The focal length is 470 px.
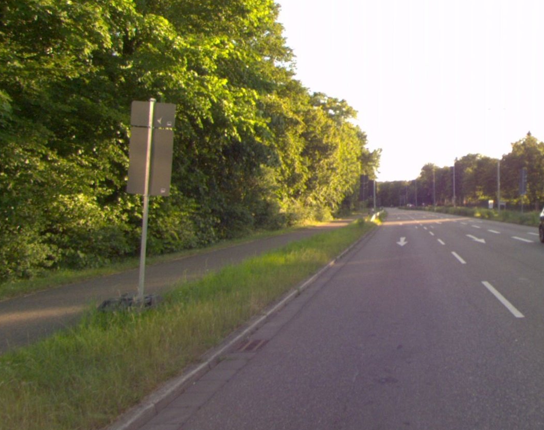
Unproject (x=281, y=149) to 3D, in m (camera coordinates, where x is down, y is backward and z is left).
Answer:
(-3.98, -29.38, -0.90)

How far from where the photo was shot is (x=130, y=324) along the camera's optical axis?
259 inches

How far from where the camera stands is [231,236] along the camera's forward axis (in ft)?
72.1

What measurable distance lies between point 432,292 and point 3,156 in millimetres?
8754

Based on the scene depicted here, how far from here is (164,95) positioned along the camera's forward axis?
13.0 metres

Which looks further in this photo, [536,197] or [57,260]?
[536,197]

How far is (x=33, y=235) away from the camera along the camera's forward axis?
11.7 meters

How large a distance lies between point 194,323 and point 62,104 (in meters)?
8.40

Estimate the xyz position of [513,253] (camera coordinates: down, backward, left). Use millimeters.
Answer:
(1235, -13498, -7658)

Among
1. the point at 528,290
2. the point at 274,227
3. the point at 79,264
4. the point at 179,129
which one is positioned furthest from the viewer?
the point at 274,227

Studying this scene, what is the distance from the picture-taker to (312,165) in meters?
37.8

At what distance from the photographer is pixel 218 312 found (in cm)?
679

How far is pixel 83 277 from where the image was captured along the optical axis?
12.3 m

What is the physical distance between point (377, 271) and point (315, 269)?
1607 mm

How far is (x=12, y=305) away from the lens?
9240mm

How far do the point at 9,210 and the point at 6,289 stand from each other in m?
1.50

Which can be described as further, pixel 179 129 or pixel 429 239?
pixel 429 239

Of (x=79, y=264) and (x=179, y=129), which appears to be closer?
(x=79, y=264)

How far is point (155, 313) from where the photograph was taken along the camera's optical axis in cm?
704

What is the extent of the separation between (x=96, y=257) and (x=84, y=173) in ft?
6.91

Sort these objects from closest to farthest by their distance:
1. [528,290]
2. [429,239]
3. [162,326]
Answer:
[162,326]
[528,290]
[429,239]

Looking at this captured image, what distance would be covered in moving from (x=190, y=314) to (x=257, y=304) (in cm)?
146

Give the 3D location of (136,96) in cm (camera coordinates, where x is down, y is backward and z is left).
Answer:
(-284, -1275, 295)
